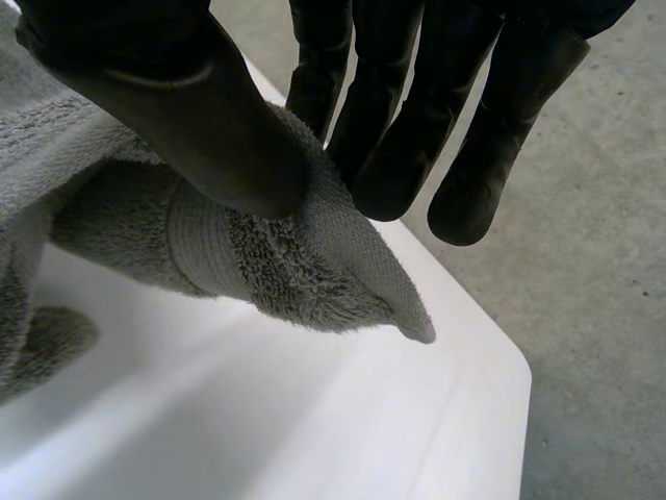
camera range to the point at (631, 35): 535 mm
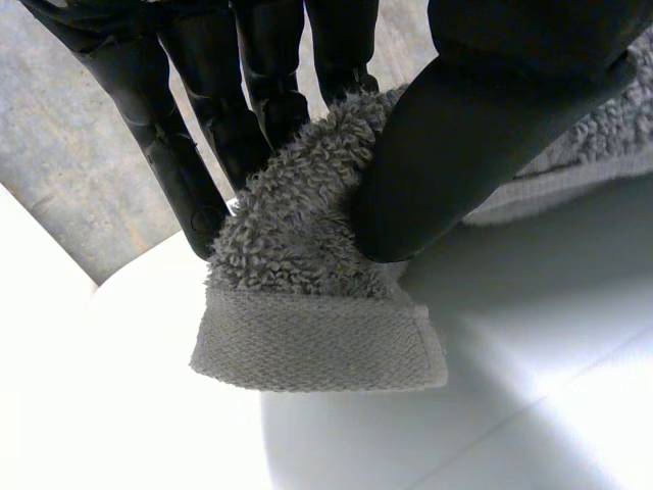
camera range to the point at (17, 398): 353 mm
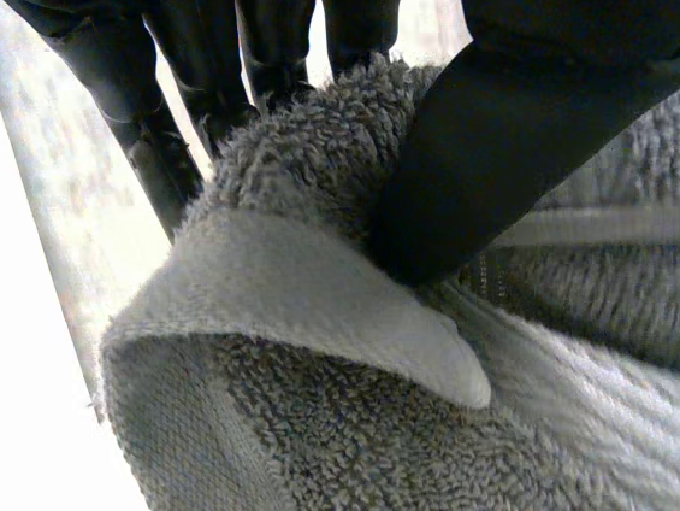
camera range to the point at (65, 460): 523 mm
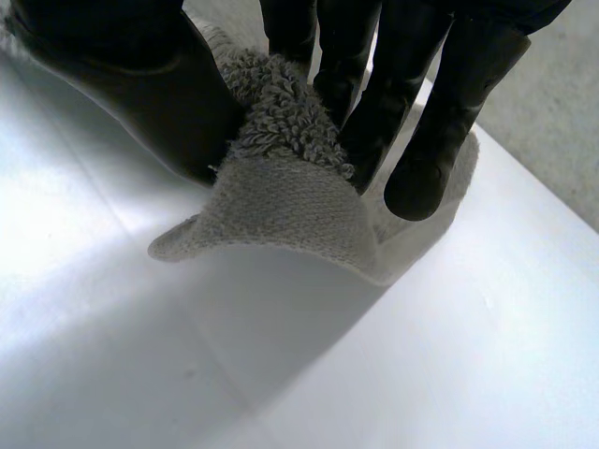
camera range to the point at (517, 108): 510 mm
